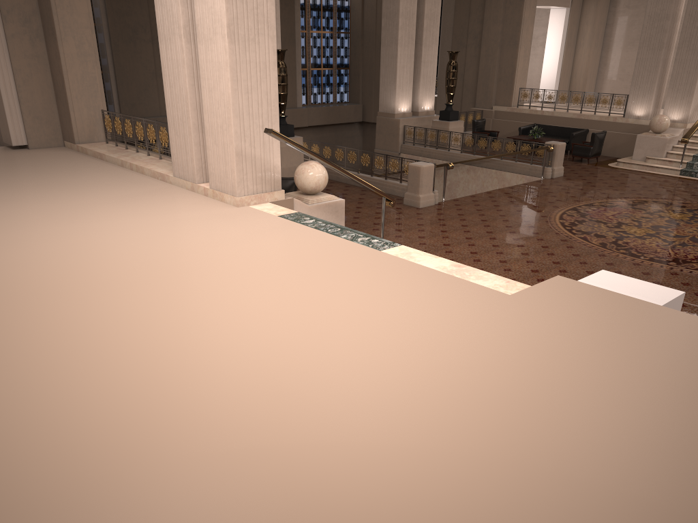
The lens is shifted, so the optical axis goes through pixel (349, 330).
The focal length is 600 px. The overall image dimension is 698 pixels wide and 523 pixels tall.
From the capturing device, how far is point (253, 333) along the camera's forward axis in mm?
4343

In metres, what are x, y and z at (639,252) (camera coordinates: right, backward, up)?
(4.56, -9.44, 1.23)

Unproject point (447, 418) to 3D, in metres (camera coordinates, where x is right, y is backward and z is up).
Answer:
(0.55, -3.38, -0.50)

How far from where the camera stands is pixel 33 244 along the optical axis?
6197 mm

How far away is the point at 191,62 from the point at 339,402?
6.10 metres

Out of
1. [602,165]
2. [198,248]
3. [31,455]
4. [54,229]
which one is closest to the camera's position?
[31,455]

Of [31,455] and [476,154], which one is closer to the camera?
[31,455]

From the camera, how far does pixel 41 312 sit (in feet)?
15.2

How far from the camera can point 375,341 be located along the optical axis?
4.25 m

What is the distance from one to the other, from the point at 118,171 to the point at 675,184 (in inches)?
485

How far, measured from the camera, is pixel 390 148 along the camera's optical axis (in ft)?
59.7

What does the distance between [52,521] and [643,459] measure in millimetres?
2835

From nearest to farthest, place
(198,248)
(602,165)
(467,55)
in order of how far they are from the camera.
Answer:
(198,248) < (602,165) < (467,55)

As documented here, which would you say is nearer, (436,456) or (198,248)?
(436,456)

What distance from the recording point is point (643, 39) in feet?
54.1

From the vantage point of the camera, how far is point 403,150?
17.9 metres

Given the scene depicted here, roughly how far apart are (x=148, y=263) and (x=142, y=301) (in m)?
0.97

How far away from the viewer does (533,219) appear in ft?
36.5

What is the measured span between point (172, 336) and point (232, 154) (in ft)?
12.8

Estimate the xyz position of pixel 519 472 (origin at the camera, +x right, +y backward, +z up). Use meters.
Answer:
(0.84, -2.95, -0.70)

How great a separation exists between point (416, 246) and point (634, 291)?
4.35 metres

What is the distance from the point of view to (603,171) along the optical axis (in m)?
15.7
